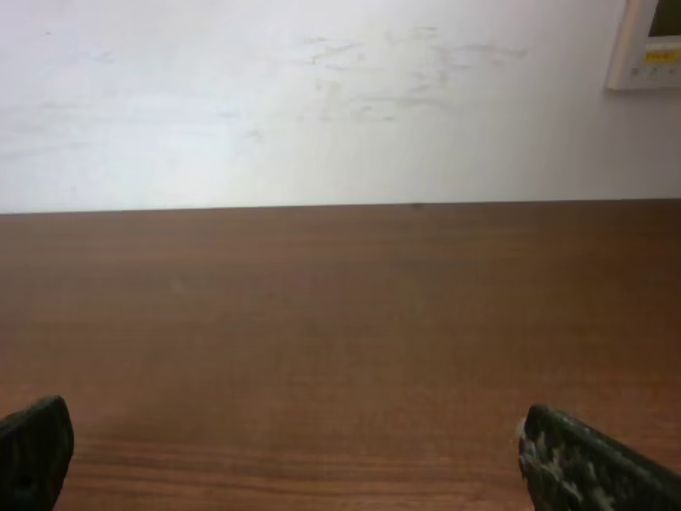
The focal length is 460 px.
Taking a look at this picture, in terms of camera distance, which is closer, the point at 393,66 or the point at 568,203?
the point at 393,66

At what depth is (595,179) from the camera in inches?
24.46

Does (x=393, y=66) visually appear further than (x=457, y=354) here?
Yes

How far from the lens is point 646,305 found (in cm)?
42.7

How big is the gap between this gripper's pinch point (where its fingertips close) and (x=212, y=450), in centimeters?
22.4

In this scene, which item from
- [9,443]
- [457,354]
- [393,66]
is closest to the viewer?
[9,443]

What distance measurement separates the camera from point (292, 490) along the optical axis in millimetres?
265

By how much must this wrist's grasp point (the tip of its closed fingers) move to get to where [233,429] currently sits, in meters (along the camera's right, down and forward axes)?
(-0.063, 0.082, 0.208)

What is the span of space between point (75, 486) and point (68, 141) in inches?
18.43

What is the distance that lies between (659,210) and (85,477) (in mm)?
673

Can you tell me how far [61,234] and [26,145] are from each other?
0.446ft

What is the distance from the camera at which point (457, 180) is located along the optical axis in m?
0.618

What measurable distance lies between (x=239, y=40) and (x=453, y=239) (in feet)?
1.108

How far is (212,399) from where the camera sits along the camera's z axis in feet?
1.065

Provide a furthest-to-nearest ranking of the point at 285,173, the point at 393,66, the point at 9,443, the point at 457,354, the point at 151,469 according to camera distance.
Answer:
the point at 285,173 > the point at 393,66 > the point at 457,354 > the point at 151,469 > the point at 9,443

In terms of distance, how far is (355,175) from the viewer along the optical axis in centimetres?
60.9

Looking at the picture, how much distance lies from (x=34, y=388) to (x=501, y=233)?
0.491m

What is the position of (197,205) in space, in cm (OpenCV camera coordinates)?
(-19.7, -6.9, 62.1)

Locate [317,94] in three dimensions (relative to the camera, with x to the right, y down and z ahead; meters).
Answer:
(-0.029, -0.195, 0.558)

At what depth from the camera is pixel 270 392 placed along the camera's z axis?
33.1 cm

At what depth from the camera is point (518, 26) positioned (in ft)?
1.743

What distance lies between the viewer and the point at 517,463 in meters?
0.286

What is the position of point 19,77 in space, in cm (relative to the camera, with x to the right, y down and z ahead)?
(-39.8, -22.1, 53.3)

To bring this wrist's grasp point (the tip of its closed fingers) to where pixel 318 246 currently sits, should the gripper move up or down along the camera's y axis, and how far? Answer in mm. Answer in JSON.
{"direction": "up", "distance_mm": 45}

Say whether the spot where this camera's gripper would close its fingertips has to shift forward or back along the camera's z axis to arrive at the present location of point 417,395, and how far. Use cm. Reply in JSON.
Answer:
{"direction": "forward", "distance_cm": 23.7}

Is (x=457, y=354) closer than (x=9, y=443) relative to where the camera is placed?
No

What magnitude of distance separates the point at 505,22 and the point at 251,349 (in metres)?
0.451
